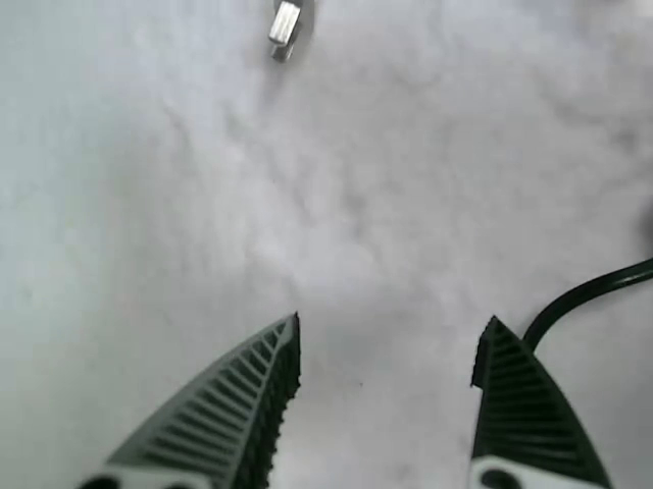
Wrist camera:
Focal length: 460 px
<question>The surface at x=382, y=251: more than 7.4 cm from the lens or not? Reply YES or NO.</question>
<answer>YES.</answer>
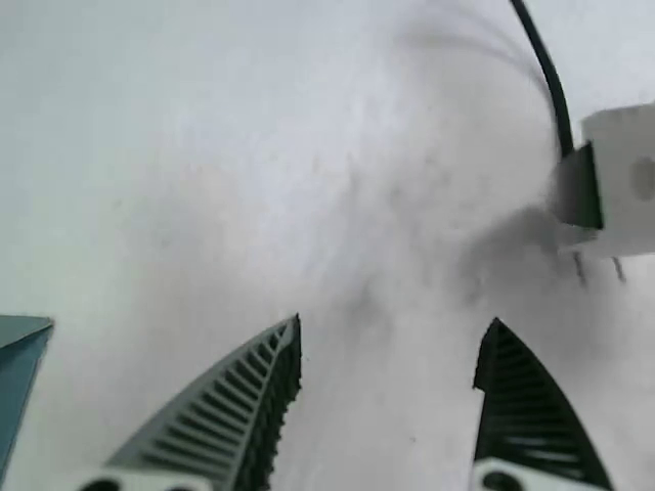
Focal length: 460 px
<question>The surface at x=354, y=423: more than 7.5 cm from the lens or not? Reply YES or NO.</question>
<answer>YES.</answer>
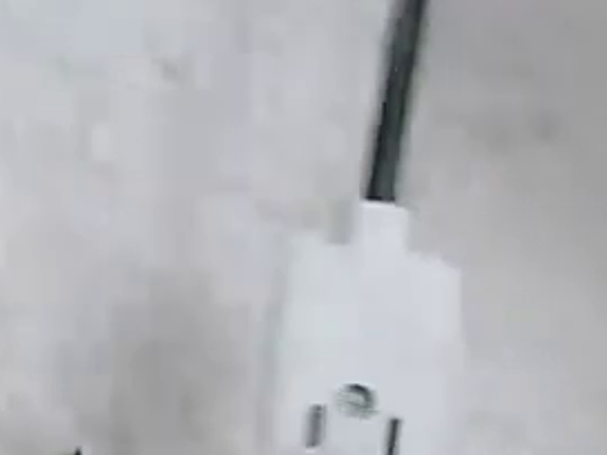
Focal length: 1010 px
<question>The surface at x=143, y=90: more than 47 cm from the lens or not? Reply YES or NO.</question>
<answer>NO.</answer>
